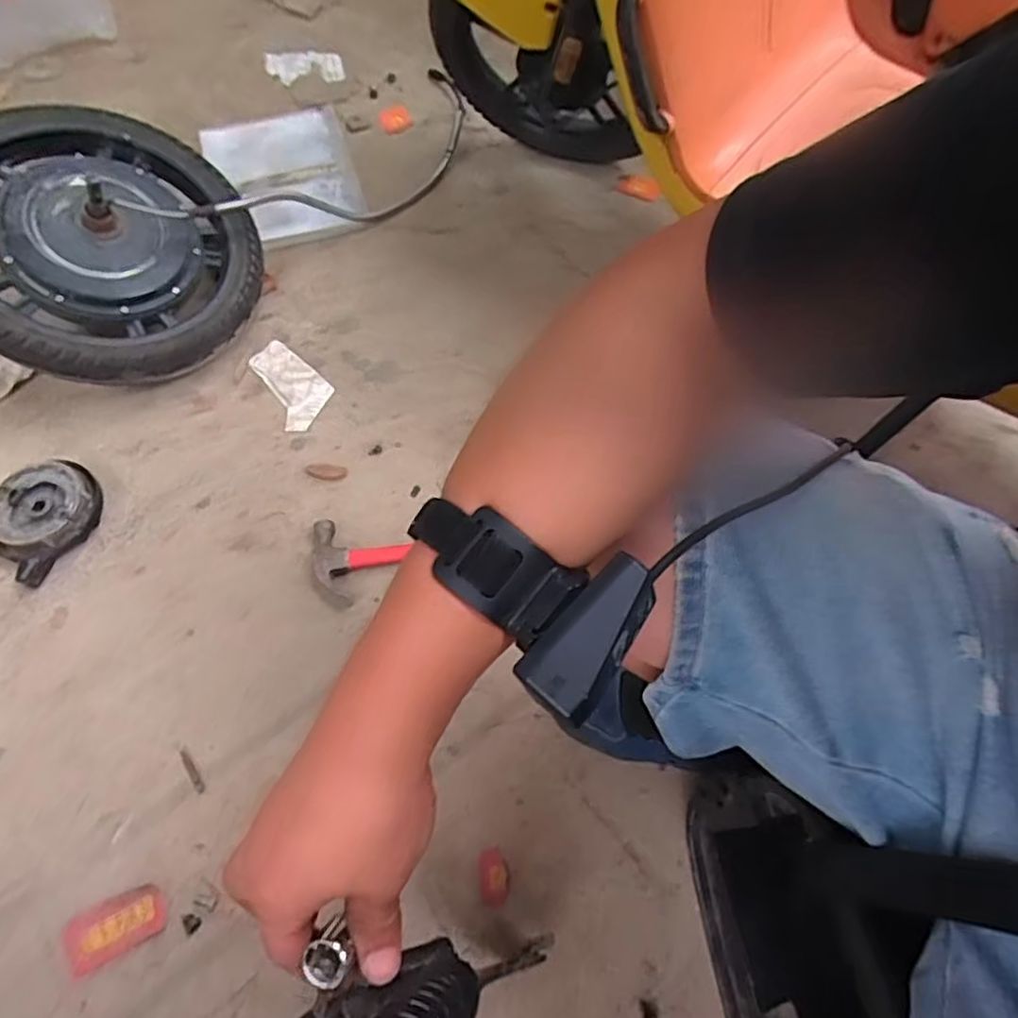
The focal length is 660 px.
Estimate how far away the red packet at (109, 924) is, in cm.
62.4
